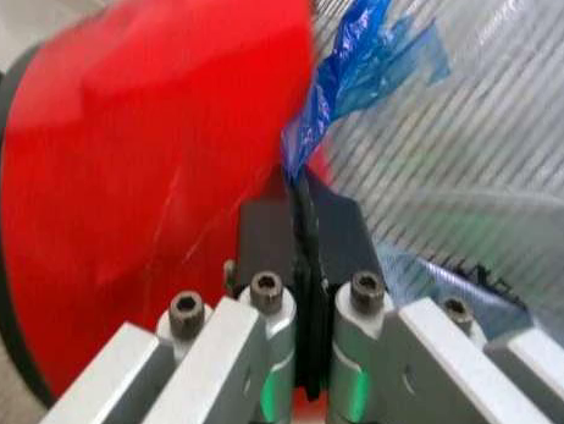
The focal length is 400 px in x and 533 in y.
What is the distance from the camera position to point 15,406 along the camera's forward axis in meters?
0.336

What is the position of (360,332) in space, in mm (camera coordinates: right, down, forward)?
(17, 19, 87)

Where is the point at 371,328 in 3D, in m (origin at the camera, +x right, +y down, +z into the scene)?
(0.019, 0.019, 0.087)

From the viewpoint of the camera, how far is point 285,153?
13.6cm

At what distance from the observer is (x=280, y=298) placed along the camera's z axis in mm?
88

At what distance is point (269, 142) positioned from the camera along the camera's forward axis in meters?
0.138

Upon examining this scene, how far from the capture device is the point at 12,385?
34.1 cm

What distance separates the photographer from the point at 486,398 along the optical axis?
0.063 meters

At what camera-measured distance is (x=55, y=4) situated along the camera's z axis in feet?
1.285

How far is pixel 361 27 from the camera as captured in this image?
0.132 m

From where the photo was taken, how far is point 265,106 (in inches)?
5.40
